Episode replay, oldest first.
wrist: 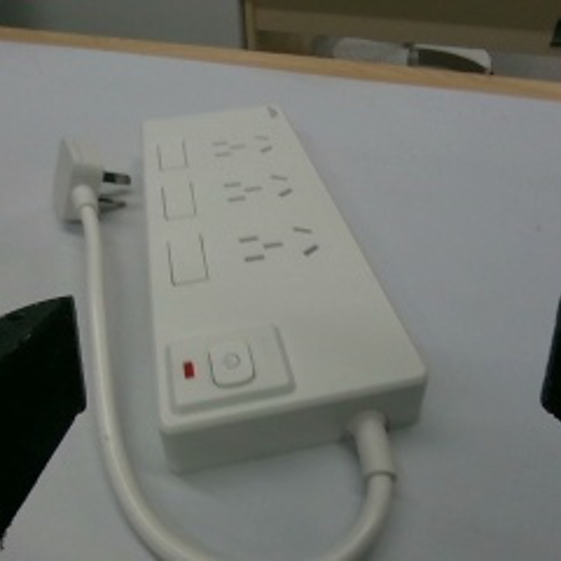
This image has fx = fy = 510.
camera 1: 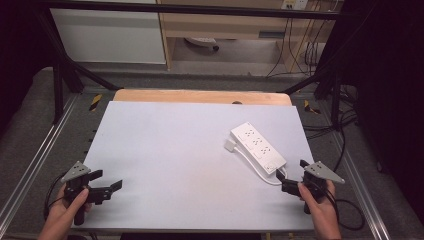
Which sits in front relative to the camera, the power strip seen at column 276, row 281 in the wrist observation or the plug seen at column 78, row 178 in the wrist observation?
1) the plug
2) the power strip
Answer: 2
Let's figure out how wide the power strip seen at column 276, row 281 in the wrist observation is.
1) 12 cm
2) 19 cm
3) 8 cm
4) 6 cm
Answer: 3
